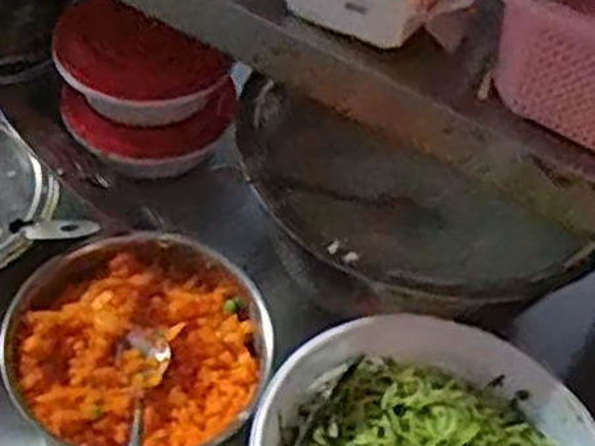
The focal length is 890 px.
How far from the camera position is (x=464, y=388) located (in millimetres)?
679

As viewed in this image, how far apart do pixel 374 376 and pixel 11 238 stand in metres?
0.30

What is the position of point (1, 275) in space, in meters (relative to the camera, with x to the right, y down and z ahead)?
(-0.231, 0.041, 0.676)

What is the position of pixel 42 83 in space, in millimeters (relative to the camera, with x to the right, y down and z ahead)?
(-238, -131, 817)

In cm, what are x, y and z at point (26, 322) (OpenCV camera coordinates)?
(-20.2, 7.5, 64.9)

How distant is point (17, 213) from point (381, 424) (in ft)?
1.07

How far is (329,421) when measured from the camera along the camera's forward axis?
0.65 meters

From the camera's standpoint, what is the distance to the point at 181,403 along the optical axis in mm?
645

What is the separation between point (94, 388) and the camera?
64.6 centimetres

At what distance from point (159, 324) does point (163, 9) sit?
0.771ft

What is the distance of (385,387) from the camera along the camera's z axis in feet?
2.21

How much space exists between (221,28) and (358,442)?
12.13 inches

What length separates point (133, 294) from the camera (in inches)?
27.02

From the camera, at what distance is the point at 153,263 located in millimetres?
702

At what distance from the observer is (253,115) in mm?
759

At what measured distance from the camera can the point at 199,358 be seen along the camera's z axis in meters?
0.67
